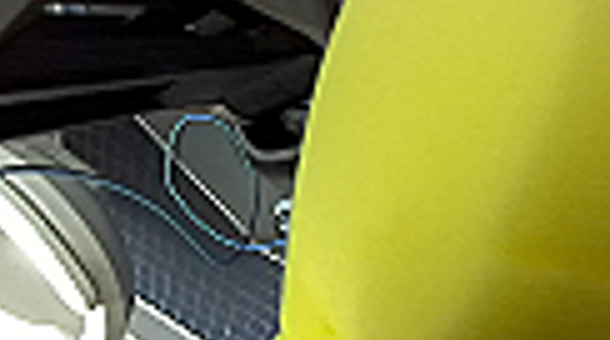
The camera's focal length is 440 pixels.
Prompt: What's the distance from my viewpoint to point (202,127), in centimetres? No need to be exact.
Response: Approximately 56 cm

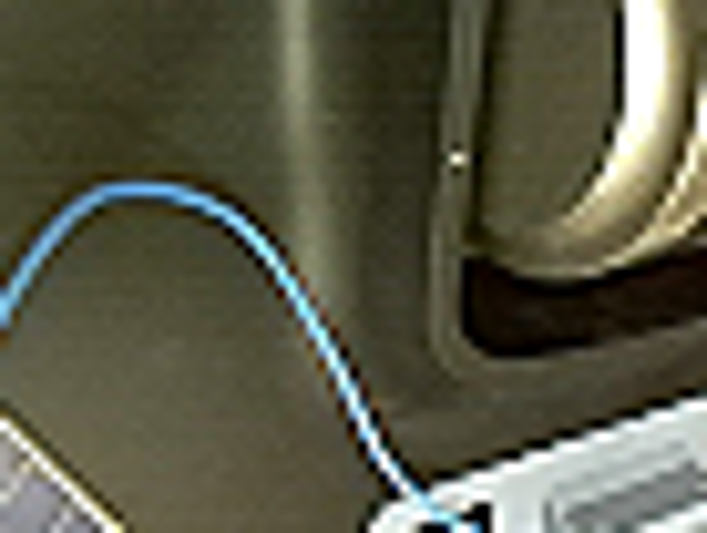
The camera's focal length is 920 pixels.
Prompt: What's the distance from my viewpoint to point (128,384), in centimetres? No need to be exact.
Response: Approximately 26 cm

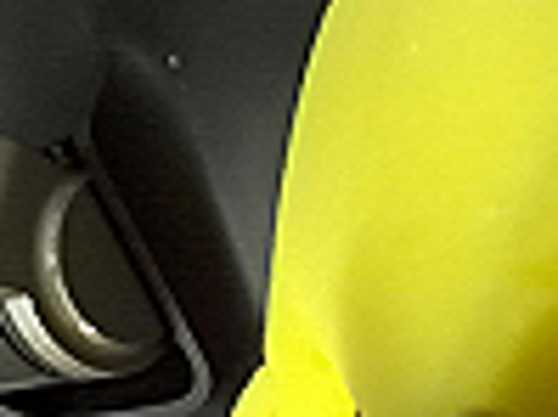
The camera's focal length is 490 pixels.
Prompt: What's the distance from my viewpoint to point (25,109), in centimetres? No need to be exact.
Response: Approximately 37 cm

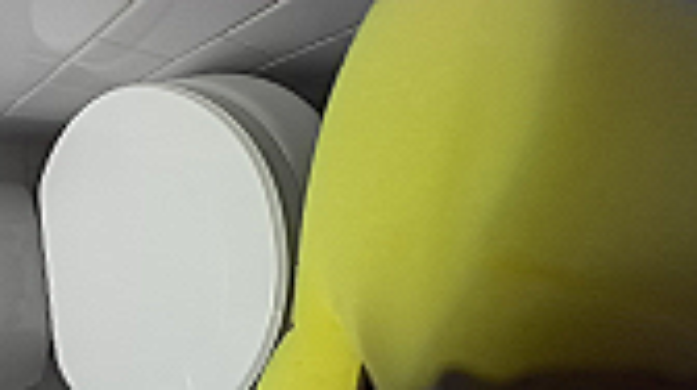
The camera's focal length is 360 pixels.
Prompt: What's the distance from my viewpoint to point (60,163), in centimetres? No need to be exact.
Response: Approximately 46 cm

